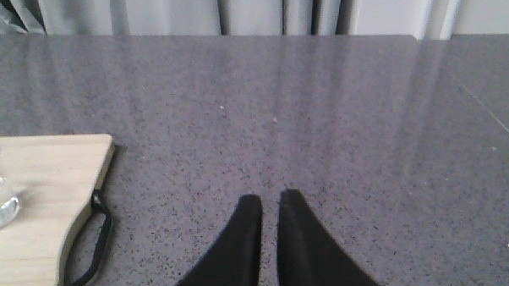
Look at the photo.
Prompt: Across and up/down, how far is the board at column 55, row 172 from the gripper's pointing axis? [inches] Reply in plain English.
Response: The gripper should go 7.9 inches left and 4.7 inches down.

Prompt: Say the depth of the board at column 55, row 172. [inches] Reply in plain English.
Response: That's 15.3 inches.

